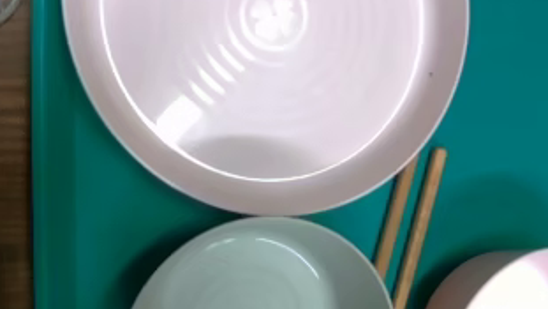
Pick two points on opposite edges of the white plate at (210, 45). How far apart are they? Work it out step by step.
Real span ≈ 18.1 cm
Edge pixels: (71, 45), (466, 45)
Span in pixels = 466 − 71 = 395 px
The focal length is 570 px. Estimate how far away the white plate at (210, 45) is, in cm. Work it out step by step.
Distance from the camera = focal length × real span / span in pixels = 570 × 18.1 / 395 = 26.1 cm
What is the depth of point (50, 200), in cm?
24.6
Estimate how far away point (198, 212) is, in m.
0.272
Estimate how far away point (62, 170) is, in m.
0.249
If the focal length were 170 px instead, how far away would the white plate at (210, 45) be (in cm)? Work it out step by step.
Distance from the camera = focal length × real span / span in pixels = 170 × 18.1 / 395 = 7.8 cm
